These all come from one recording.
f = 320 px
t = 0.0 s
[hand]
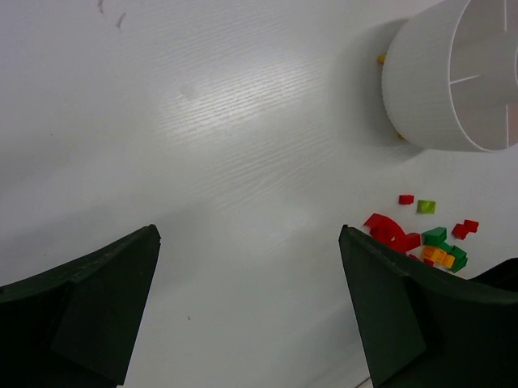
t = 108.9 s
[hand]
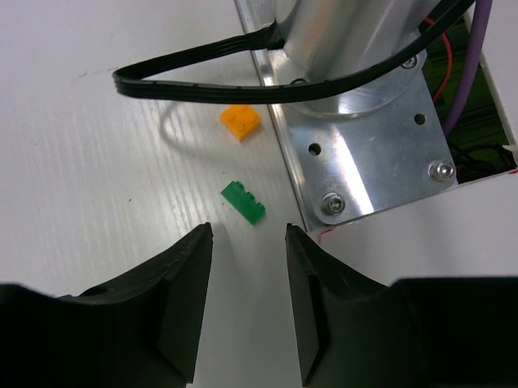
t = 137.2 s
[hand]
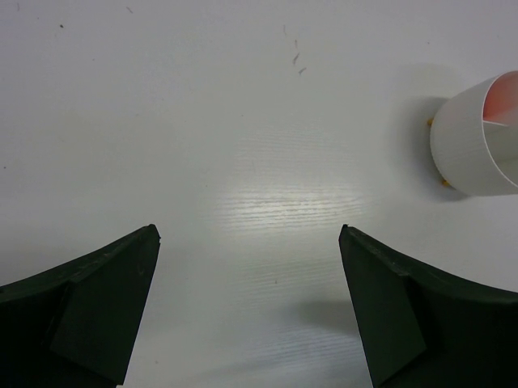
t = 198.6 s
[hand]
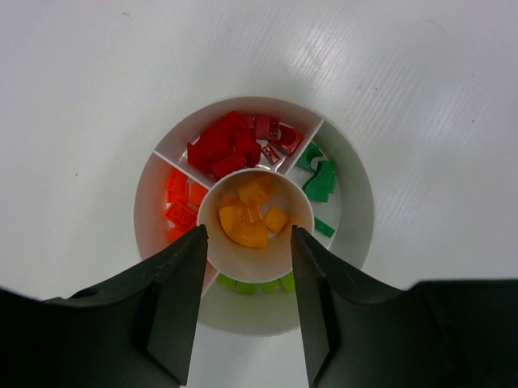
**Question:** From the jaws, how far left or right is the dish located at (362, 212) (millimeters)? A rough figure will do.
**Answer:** 73 millimetres to the right

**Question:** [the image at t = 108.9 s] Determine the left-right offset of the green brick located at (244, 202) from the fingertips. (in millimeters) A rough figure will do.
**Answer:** 3 millimetres to the left

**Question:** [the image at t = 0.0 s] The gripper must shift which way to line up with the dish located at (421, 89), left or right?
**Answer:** right

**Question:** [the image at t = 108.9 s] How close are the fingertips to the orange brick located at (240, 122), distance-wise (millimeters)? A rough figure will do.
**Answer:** 59 millimetres

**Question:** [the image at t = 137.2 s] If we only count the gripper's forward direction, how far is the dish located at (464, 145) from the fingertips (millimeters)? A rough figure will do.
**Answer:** 194 millimetres

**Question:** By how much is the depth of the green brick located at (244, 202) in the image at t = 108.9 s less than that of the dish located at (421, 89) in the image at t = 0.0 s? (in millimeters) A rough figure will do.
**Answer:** 110 millimetres

